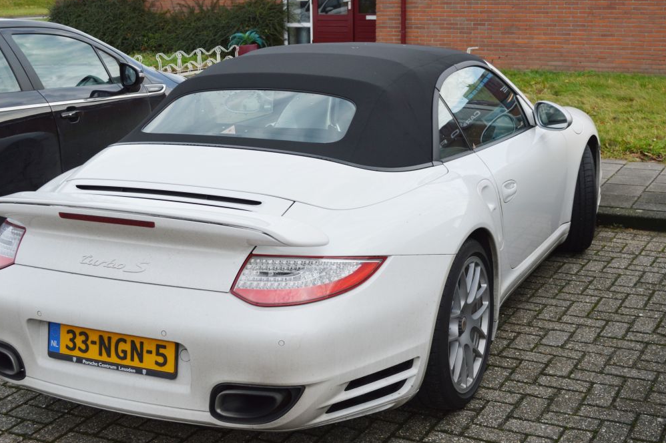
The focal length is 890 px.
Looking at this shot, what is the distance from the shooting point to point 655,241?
629 centimetres

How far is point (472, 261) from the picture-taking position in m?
3.75

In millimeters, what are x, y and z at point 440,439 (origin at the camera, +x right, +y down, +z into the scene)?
(427, 869, 3526)

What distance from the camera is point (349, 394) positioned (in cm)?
314

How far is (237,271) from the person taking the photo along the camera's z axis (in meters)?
3.01

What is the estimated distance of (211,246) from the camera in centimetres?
305

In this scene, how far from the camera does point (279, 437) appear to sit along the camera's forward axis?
3571 millimetres

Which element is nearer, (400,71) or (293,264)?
(293,264)

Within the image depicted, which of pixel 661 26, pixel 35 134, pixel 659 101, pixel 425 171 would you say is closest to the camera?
pixel 425 171

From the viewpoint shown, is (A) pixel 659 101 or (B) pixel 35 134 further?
(A) pixel 659 101

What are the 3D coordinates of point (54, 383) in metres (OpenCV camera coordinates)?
(-1.03, 0.60, 3.26)

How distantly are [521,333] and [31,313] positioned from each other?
8.30ft

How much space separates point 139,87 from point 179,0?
14.9 m

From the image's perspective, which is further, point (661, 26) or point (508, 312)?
point (661, 26)

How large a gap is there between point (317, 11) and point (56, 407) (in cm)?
1638

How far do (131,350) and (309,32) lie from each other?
17.2m

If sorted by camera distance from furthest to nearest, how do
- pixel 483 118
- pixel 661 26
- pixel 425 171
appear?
pixel 661 26 → pixel 483 118 → pixel 425 171

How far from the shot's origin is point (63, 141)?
231 inches

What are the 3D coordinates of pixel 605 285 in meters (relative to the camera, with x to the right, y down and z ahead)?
(1.64, 0.39, 5.34)

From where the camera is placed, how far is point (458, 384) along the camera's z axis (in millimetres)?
3668

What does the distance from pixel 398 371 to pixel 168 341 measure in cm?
87

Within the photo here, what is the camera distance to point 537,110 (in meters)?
5.14

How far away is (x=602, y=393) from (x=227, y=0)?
17.4 metres
